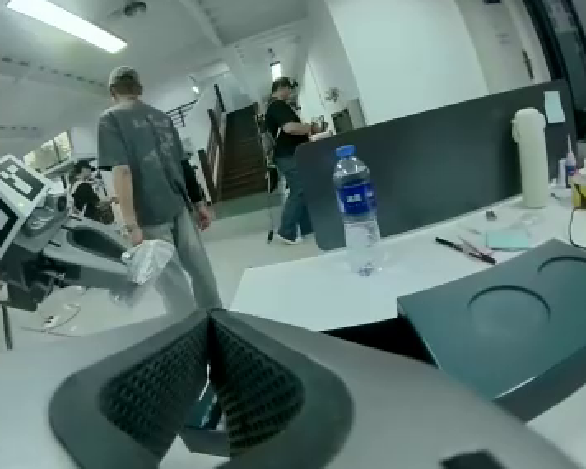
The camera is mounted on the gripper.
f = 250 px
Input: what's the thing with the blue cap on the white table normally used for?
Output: It's a plastic bottle, normally used to hold drinking water.
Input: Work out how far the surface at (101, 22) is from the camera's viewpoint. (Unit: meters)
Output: 1.37
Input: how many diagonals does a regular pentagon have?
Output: A regular pentagon has five diagonals.
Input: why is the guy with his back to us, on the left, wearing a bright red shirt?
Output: His shirt is dark grey, not red.
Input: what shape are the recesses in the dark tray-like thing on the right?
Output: Round
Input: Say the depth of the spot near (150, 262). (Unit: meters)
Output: 0.22
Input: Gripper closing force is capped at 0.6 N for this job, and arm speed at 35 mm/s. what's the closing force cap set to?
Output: 0.6 N
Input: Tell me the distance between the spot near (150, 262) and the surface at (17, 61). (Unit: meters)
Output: 3.37
